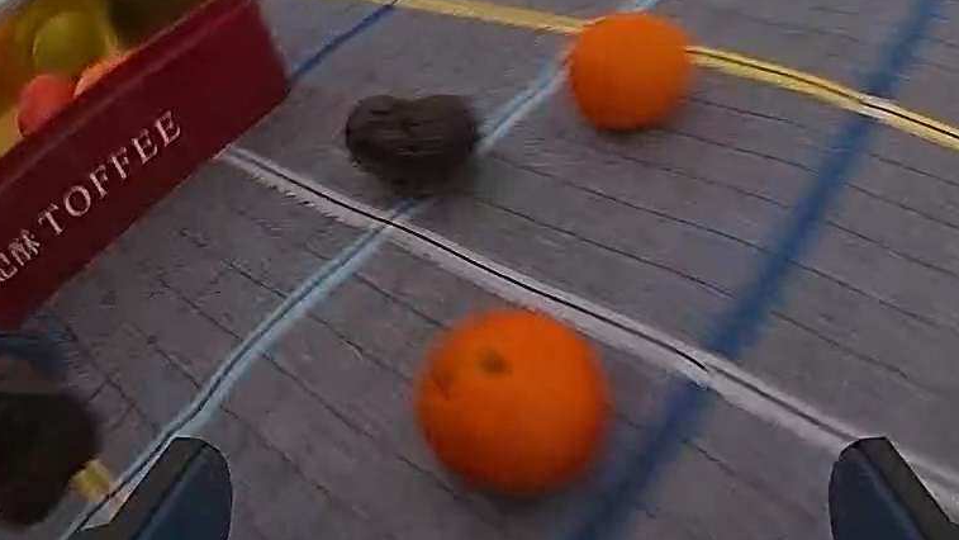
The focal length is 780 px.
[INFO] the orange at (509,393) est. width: 37 millimeters
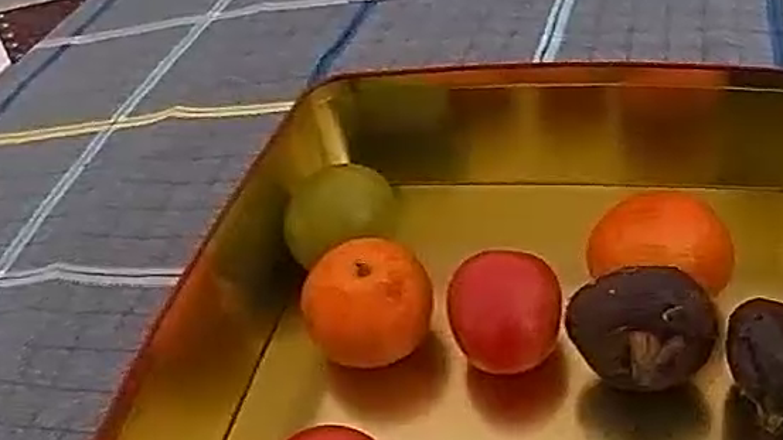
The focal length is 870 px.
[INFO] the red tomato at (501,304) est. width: 30 millimeters
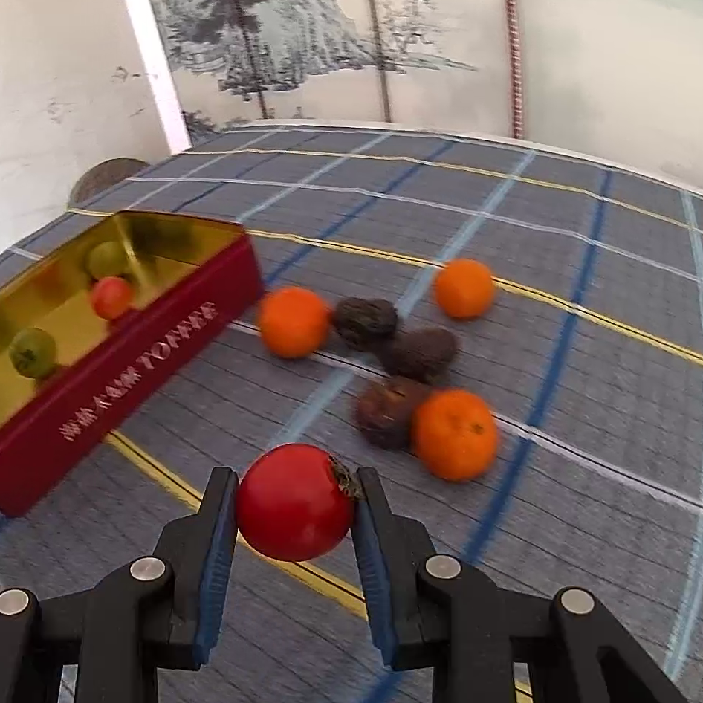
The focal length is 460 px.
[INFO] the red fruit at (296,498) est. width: 29 millimeters
